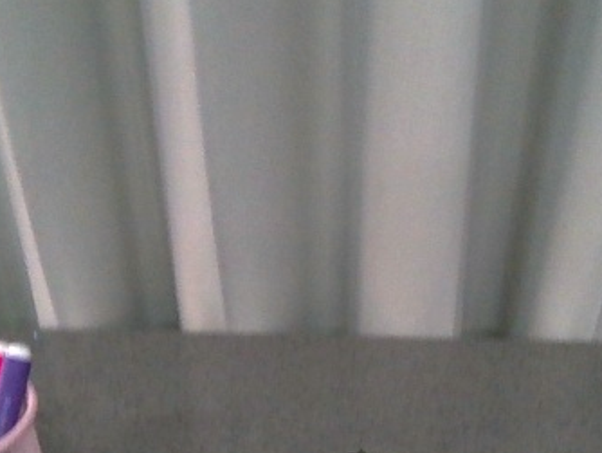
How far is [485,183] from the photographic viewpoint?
602 millimetres

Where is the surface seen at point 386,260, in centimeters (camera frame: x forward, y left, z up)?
(62.0, -7.4, -3.0)

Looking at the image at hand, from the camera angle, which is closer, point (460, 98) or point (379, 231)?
point (460, 98)

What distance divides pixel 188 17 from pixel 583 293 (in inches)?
15.30

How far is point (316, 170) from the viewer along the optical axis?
0.61m

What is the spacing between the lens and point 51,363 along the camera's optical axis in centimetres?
60.2

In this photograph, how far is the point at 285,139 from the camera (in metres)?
0.59

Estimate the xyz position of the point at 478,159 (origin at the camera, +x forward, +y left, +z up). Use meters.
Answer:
(0.584, -0.142, 0.052)

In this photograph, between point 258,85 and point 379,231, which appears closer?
point 258,85

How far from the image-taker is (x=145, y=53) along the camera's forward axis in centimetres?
56.9

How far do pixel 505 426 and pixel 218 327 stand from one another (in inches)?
10.43

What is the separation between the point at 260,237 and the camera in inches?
24.24

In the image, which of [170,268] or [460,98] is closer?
[460,98]

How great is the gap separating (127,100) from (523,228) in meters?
0.35

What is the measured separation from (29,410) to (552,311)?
445 mm

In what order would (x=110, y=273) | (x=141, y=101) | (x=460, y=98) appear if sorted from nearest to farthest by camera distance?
1. (x=460, y=98)
2. (x=141, y=101)
3. (x=110, y=273)

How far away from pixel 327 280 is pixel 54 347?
25.1 cm

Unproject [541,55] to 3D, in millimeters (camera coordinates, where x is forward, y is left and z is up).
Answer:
(568, -184, 130)

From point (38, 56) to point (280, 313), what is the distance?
11.41 inches

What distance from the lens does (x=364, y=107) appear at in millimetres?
577

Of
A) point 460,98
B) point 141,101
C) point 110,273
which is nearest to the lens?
point 460,98

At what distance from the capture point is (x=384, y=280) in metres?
0.63

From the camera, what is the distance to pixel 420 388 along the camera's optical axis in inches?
22.21
